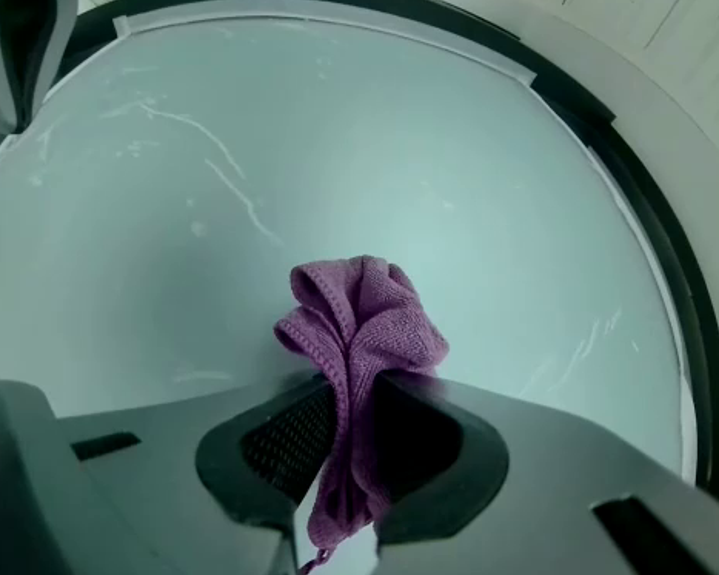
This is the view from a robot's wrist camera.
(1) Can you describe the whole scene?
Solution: A gripper with dark finger pads is holding a bunched-up purple cloth over a smooth, pale blue-green surface. The surface has several whitish streaks and marks on it, and a curved dark edge runs around it. Something pale is visible beyond the edge at the upper right.
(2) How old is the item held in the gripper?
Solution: Can't tell from the photo.
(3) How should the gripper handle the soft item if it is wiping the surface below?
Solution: Keep a firm grip on it and press lightly while moving it in smooth strokes.
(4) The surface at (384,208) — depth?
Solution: about 170 mm
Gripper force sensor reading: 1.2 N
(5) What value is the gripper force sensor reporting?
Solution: 1.2 N
